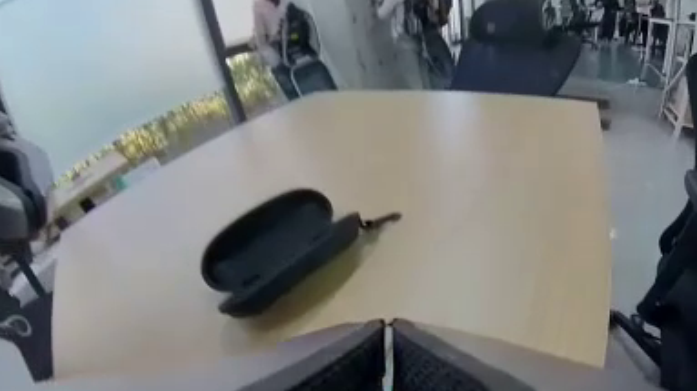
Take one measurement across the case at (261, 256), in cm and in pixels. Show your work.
Real size ≈ 16.1 cm
Edge pixels: (216, 290), (330, 205)
Size in the image = √((330 - 216)² + (290 - 205)²) = 142 px
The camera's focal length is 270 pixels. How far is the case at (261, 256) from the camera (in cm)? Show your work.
Distance = focal length · real size / size in the image = 270 · 16.1 / 142 = 30.6 cm
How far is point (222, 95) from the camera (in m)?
2.148
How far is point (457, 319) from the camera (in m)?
0.213
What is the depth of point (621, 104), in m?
2.426
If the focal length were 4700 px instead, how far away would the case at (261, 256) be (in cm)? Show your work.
Distance = focal length · real size / size in the image = 4700 · 16.1 / 142 = 532.9 cm
